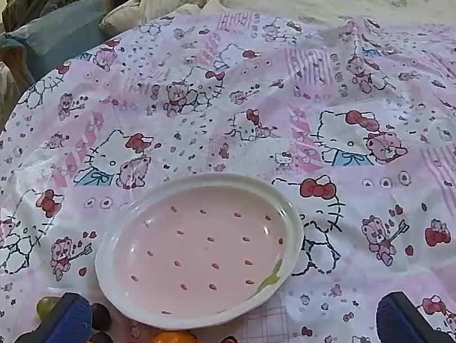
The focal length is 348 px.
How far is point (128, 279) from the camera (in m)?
0.312
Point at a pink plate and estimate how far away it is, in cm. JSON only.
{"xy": [200, 246], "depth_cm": 34.9}
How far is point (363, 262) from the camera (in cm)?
29.9
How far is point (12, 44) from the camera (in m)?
0.482
